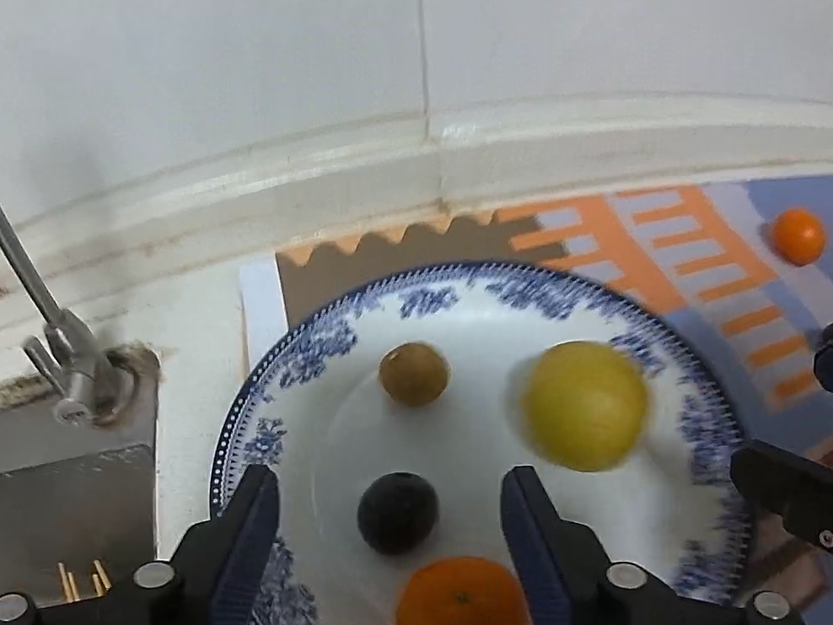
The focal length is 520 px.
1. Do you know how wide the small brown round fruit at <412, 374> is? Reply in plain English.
My estimate is 0.028 m.
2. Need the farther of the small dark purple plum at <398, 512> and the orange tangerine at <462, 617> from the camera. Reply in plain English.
The small dark purple plum is further.
